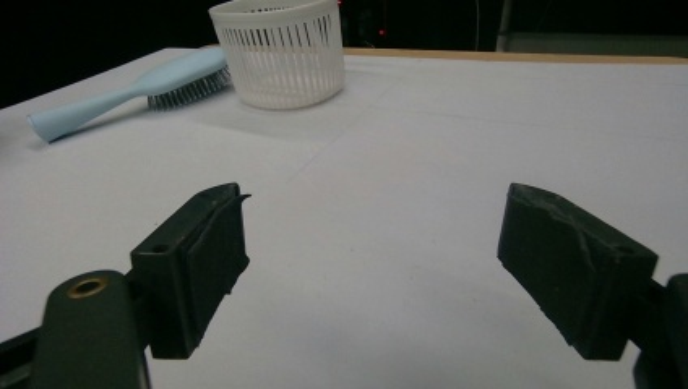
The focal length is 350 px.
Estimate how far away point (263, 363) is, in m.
0.15
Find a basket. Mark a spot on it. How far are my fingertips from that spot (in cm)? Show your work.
Where the fingertips would meet: at (371, 214), depth ≈ 11.2 cm
Basket: at (278, 34), depth ≈ 30.9 cm
Forward = object depth − fingertip depth = 30.9 − 11.2 = 19.7 cm
Right of the fingertips ≈ -6.6 cm
Down from the fingertips ≈ -14.7 cm
Total distance = √(forward² + right² + down²) = √(19.7² + (-6.6)² + (-14.7)²) = 25.5 cm
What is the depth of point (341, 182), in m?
0.25
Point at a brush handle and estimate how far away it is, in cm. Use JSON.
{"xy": [59, 122], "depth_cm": 36.1}
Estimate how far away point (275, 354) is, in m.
0.15
